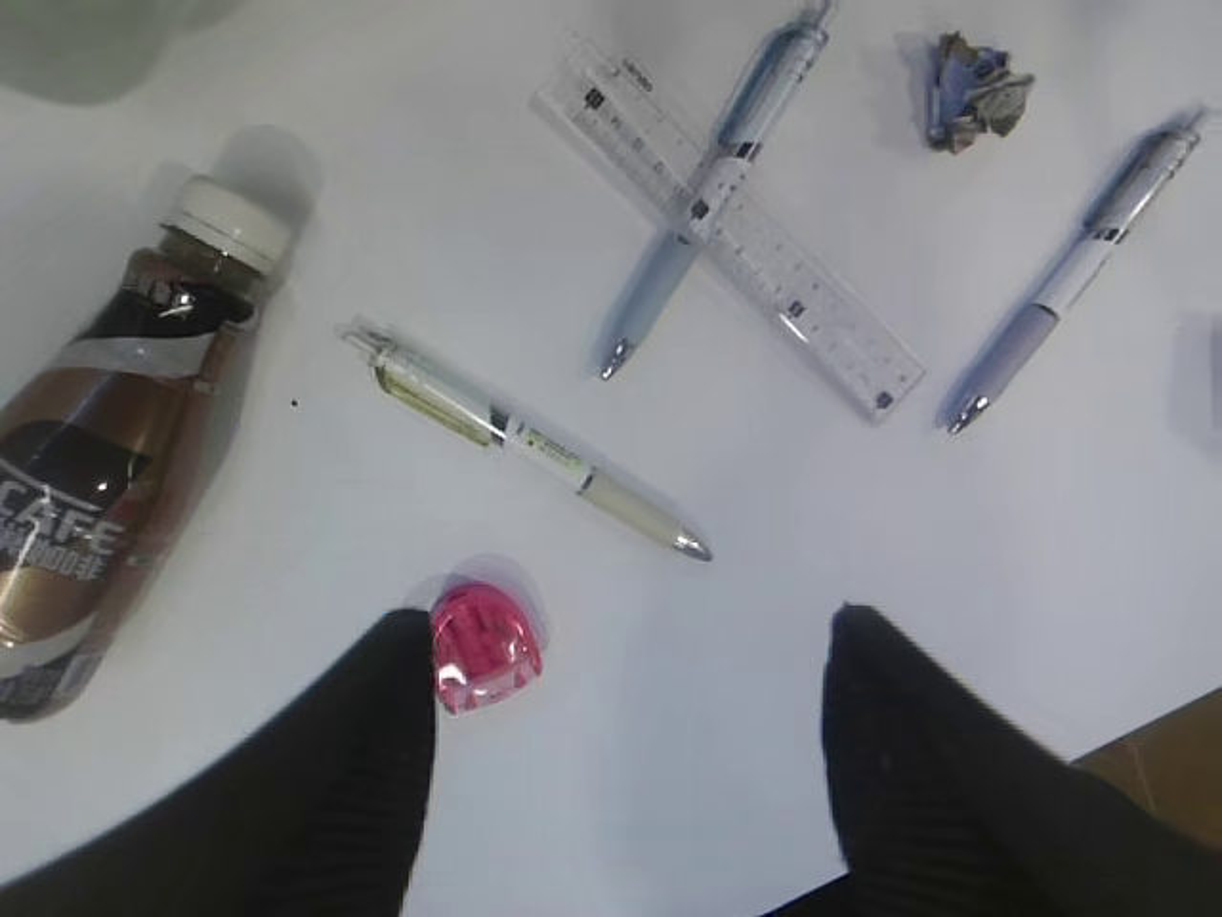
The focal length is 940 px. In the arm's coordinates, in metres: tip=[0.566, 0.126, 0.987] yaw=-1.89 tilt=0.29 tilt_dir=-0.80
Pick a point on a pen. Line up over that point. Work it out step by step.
Pen: at (526, 440)
Where the gripper would land: (541, 450)
Error right in the image: about -0.005 m
Error up in the image: about 0.003 m
Image right, in the arm's axes = (cos(yaw), sin(yaw)) = (cos(-1.89), sin(-1.89)) = (-0.314, -0.949)
Image up, in the arm's axes = (-sin(yaw), cos(yaw)) = (0.949, -0.314)
Move = error right * image right + error up * image up = -0.005 * (-0.314, -0.949) + 0.003 * (0.949, -0.314) = (0.004, 0.004) m
New position = tip + move = (0.566, 0.126) + (0.004, 0.004) = (0.570, 0.130) m
Length of the move = sqrt(0.004^2 + 0.004^2) = 0.006 m
Lined up before moving (within 0.02 m)? 0.006 < 0.02, so yes
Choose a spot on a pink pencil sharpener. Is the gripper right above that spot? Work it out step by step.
Pink pencil sharpener: at (484, 646)
Where the gripper would land: (541, 450)
Error right in the image: about -0.020 m
Error up in the image: about -0.067 m
Image right, in the arm's axes = (cos(yaw), sin(yaw)) = (cos(-1.89), sin(-1.89)) = (-0.314, -0.949)
Image up, in the arm's axes = (-sin(yaw), cos(yaw)) = (0.949, -0.314)
Move = error right * image right + error up * image up = -0.020 * (-0.314, -0.949) + (-0.067) * (0.949, -0.314) = (-0.057, 0.040) m
New position = tip + move = (0.566, 0.126) + (-0.057, 0.040) = (0.509, 0.166) m
Length of the move = sqrt((-0.057)^2 + 0.040^2) = 0.070 m
Lined up (within 0.02 m)? 0.070 >= 0.02, so no
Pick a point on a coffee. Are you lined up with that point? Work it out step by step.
Coffee: at (115, 497)
Where the gripper would land: (541, 450)
Error right in the image: about -0.121 m
Error up in the image: about -0.006 m
Image right, in the arm's axes = (cos(yaw), sin(yaw)) = (cos(-1.89), sin(-1.89)) = (-0.314, -0.949)
Image up, in the arm's axes = (-sin(yaw), cos(yaw)) = (0.949, -0.314)
Move = error right * image right + error up * image up = -0.121 * (-0.314, -0.949) + (-0.006) * (0.949, -0.314) = (0.032, 0.117) m
New position = tip + move = (0.566, 0.126) + (0.032, 0.117) = (0.598, 0.243) m
Length of the move = sqrt(0.032^2 + 0.117^2) = 0.121 m
Lined up (within 0.02 m)? 0.121 >= 0.02, so no
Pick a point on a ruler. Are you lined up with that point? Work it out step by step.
Ruler: at (736, 230)
Where the gripper would land: (541, 450)
Error right in the image: about 0.067 m
Error up in the image: about 0.076 m
Image right, in the arm's axes = (cos(yaw), sin(yaw)) = (cos(-1.89), sin(-1.89)) = (-0.314, -0.949)
Image up, in the arm's axes = (-sin(yaw), cos(yaw)) = (0.949, -0.314)
Move = error right * image right + error up * image up = 0.067 * (-0.314, -0.949) + 0.076 * (0.949, -0.314) = (0.051, -0.087) m
New position = tip + move = (0.566, 0.126) + (0.051, -0.087) = (0.617, 0.039) m
Length of the move = sqrt(0.051^2 + (-0.087)^2) = 0.101 m
Lined up (within 0.02 m)? 0.101 >= 0.02, so no
